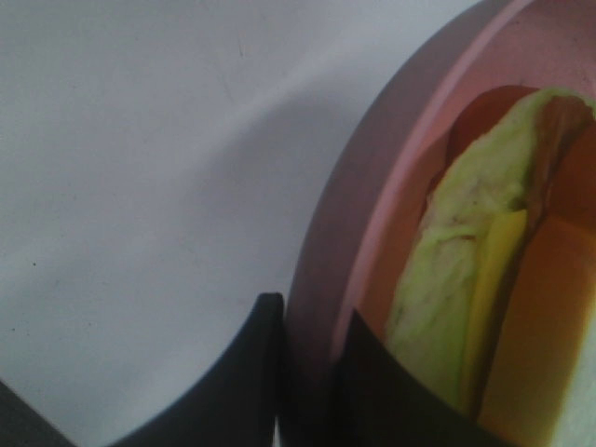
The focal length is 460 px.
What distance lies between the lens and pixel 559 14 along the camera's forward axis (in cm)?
13.5

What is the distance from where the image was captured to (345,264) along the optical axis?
83mm

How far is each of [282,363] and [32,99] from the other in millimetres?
165

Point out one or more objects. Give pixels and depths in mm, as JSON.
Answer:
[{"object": "round pink plate", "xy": [373, 215], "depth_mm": 82}, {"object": "sandwich", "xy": [466, 307], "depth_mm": 117}]

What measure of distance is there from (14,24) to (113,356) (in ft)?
0.52

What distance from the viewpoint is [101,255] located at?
0.741 ft

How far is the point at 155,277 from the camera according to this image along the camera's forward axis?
24.6cm

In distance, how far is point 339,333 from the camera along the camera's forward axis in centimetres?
9.1

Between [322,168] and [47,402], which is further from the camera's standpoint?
[322,168]

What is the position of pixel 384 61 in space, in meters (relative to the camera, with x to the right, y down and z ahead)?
(0.060, -0.099, 0.325)

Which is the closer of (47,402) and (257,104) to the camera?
(47,402)

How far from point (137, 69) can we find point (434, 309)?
175 mm

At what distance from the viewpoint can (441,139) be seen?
0.13 metres

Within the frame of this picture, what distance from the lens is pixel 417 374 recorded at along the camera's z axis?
11.9 centimetres

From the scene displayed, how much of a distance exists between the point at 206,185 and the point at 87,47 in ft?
0.29

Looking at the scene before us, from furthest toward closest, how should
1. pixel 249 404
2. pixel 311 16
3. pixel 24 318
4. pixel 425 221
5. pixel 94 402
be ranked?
pixel 311 16 → pixel 94 402 → pixel 24 318 → pixel 425 221 → pixel 249 404

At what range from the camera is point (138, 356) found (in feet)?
0.82

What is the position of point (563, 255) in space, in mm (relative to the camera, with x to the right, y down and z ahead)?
(62, 12, 110)
